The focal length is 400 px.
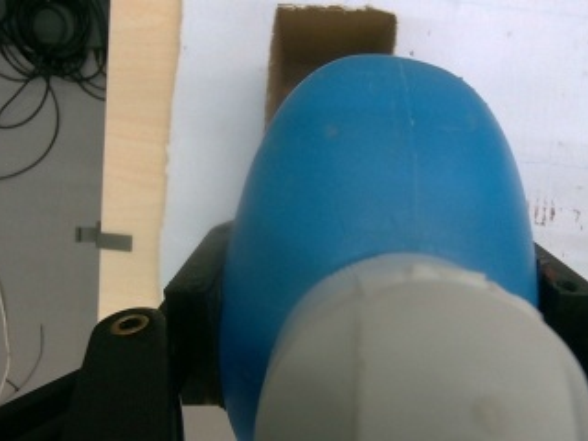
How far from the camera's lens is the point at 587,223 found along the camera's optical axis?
1.589 feet

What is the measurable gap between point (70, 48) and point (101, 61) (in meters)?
0.084

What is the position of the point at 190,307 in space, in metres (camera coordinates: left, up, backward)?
(0.022, -0.019, -0.087)

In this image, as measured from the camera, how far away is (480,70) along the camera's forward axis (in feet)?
1.537

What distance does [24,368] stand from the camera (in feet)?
4.045

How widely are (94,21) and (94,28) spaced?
0.019 m

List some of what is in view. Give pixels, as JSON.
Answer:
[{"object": "white cap", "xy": [419, 359]}]

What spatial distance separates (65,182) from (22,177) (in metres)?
0.118

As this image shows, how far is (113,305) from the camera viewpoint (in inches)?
21.02

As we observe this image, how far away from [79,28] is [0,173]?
46.3 cm

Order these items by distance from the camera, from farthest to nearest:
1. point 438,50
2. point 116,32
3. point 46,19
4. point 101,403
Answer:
point 46,19 → point 116,32 → point 438,50 → point 101,403

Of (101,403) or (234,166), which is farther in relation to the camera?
(234,166)

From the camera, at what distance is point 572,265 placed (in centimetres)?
49.1

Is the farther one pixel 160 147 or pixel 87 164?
pixel 87 164

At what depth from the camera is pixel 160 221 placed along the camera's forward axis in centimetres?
51.7

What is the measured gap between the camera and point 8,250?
1.199 m

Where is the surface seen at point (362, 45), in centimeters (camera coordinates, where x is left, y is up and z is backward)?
(-6.5, 16.4, -36.9)

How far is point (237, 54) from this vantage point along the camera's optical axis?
0.483 m
